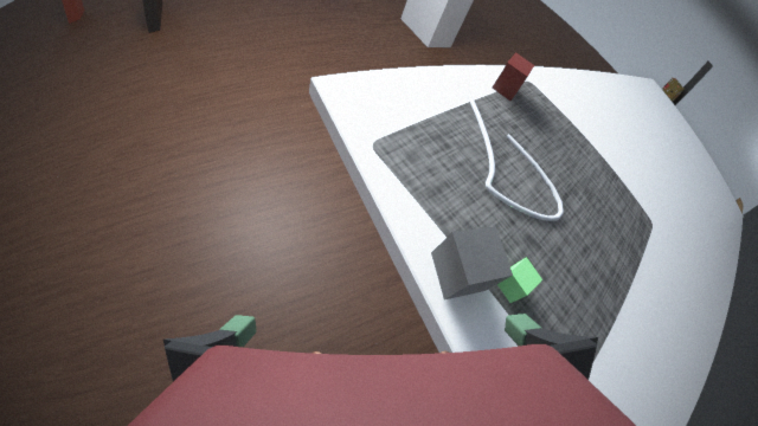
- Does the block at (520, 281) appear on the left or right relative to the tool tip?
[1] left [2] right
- [2]
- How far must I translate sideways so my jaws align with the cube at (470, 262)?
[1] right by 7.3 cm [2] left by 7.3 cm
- [1]
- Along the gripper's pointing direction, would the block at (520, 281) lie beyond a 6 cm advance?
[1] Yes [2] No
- [1]
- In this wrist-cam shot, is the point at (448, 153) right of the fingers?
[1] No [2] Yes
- [2]
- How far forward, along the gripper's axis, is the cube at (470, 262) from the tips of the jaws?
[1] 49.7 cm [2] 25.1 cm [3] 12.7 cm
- [3]
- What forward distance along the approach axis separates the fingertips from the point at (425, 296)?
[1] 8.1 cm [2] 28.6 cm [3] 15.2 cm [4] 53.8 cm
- [3]
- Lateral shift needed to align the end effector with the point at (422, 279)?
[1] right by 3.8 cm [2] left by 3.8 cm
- [1]
